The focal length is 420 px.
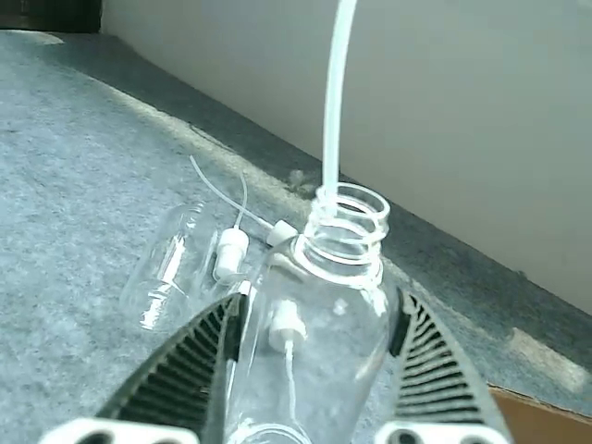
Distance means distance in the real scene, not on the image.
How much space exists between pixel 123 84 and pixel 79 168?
0.223 m

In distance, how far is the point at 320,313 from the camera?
0.124 meters

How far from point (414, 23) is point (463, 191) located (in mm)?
179

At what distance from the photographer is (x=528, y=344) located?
346 millimetres

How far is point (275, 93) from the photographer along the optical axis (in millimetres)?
532

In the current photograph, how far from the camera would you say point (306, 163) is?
50.4 centimetres

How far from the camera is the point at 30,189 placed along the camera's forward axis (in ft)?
1.038

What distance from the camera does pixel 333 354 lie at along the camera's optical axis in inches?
4.92

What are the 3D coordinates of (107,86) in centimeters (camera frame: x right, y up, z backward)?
(-24.4, 16.7, -51.3)

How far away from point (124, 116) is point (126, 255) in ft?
0.772

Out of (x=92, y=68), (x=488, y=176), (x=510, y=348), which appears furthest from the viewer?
(x=92, y=68)

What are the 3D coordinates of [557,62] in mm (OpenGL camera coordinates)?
(220, 141, -366)

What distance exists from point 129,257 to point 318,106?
30.4 centimetres

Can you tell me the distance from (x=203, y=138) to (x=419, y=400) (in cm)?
42.9

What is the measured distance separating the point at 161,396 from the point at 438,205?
1.377ft

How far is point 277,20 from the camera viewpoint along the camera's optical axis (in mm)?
499

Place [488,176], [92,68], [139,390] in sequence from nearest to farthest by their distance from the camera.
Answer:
[139,390] < [488,176] < [92,68]

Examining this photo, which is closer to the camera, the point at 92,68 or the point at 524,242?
the point at 524,242

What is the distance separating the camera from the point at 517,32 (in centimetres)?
37.6

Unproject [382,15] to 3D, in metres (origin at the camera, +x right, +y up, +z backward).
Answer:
(0.078, 0.215, -0.433)

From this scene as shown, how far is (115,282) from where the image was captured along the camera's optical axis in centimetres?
26.8

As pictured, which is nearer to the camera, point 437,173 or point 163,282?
point 163,282

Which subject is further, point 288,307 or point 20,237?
point 20,237
